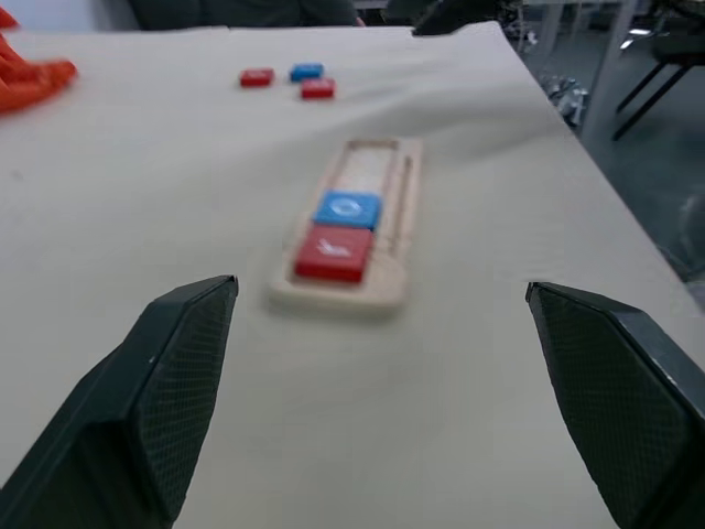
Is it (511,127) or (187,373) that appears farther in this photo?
(511,127)

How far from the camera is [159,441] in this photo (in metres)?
0.063

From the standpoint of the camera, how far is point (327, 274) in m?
0.184

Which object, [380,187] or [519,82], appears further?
[519,82]

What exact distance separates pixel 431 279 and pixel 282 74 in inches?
12.56

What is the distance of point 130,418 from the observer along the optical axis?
5.7 cm

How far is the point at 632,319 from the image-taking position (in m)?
0.071

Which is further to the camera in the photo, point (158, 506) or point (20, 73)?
point (20, 73)

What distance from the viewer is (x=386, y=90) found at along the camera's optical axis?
0.369 metres

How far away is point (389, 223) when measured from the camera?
21.1cm

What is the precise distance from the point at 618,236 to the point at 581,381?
0.178 metres

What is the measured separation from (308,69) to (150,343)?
39.5 cm

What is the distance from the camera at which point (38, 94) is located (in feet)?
1.241

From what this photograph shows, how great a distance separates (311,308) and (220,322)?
100 mm

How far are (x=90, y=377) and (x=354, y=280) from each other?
0.127 metres

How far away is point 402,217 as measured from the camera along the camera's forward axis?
21.7cm

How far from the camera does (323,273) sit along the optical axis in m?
0.185

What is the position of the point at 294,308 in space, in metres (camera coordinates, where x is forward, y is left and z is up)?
(0.195, 0.025, -0.018)

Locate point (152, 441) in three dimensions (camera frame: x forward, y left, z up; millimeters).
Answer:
(62, 28, -25)

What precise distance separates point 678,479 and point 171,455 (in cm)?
7.3

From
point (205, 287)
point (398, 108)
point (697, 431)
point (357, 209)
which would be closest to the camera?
point (697, 431)

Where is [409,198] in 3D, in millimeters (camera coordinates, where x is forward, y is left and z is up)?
(229, -30, 36)

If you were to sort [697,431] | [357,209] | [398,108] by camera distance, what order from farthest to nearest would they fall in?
[398,108] > [357,209] > [697,431]
